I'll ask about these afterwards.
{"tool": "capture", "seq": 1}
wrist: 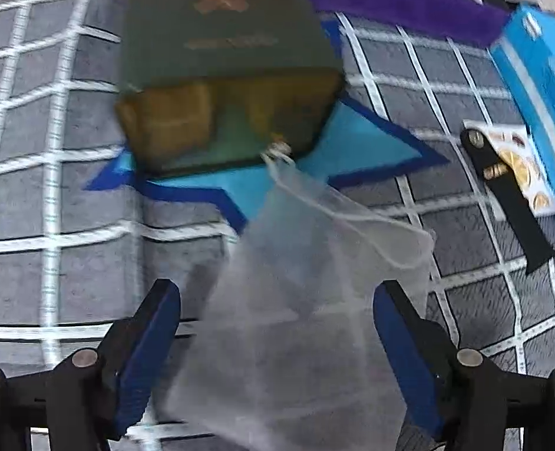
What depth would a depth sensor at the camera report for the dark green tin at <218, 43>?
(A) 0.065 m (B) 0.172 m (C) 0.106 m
(C) 0.106 m
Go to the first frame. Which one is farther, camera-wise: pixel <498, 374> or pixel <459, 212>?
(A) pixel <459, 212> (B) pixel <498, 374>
(A) pixel <459, 212>
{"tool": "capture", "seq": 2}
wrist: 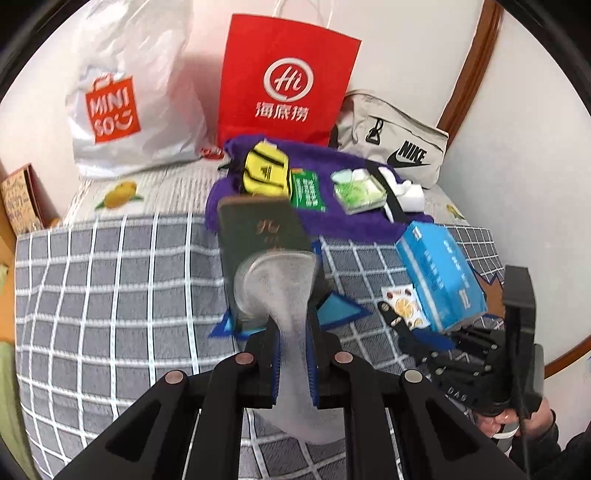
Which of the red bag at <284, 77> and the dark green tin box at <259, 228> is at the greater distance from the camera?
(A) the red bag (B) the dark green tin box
(A) the red bag
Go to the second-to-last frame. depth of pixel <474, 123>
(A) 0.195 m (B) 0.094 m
(A) 0.195 m
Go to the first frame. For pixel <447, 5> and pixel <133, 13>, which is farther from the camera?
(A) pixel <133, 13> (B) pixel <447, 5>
(B) pixel <447, 5>
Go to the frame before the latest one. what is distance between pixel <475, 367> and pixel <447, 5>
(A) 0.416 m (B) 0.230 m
(B) 0.230 m
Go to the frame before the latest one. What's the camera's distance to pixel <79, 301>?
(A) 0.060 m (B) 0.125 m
(B) 0.125 m
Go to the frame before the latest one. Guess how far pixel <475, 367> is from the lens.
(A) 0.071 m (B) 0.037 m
(A) 0.071 m
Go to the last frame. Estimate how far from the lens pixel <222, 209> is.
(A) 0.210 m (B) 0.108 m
(A) 0.210 m
